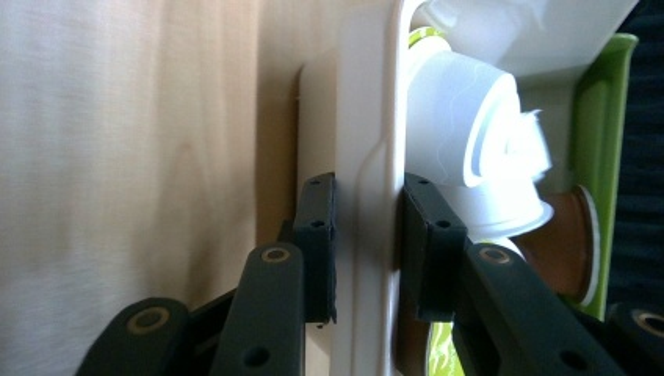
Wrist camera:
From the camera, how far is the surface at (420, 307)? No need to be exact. around 3 inches
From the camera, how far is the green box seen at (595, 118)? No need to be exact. around 6 inches
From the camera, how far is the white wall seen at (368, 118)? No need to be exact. around 4 inches
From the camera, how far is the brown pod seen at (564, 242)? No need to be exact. around 6 inches
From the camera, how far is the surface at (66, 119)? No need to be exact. around 3 inches
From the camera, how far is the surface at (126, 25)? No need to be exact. around 3 inches
